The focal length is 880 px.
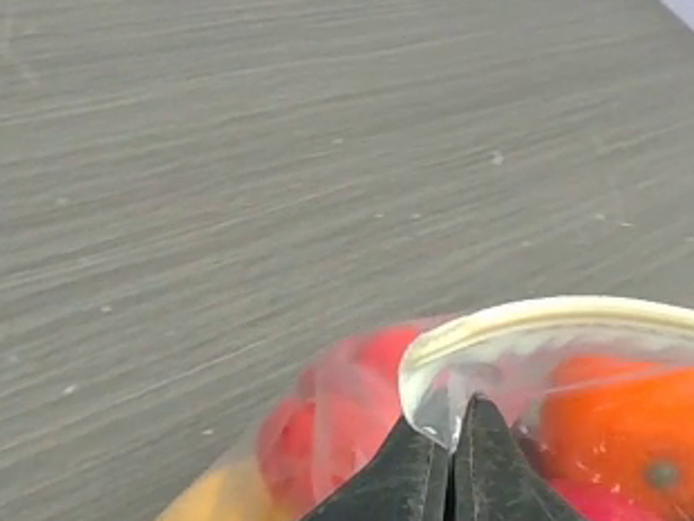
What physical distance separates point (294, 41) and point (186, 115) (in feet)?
0.354

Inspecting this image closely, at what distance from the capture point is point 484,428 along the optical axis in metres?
0.121

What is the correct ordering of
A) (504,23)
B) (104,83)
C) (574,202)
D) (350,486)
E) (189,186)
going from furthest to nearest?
(504,23) → (574,202) → (104,83) → (189,186) → (350,486)

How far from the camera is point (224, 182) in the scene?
0.451m

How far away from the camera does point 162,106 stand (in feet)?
1.559

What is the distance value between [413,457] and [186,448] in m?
0.248

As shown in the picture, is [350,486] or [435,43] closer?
[350,486]

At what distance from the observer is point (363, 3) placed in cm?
61.0

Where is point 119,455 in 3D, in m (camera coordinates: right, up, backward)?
(-0.083, -0.072, -0.334)

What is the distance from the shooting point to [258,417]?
1.184ft

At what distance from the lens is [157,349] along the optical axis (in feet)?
1.216

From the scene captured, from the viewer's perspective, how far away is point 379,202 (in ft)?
1.554

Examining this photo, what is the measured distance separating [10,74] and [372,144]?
0.187 meters

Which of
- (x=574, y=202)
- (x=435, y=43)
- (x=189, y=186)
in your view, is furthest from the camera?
(x=435, y=43)

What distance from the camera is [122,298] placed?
0.384 meters

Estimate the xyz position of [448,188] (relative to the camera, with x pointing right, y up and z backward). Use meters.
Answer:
(0.058, 0.040, -0.499)

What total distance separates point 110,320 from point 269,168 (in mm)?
131

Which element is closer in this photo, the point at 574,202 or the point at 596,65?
the point at 574,202

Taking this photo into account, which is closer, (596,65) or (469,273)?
(469,273)

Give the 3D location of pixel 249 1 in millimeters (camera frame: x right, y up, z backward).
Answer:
(-59, 161, -569)

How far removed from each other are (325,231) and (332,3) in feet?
0.709

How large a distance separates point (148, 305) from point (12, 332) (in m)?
0.054

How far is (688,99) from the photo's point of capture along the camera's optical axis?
66.5 centimetres
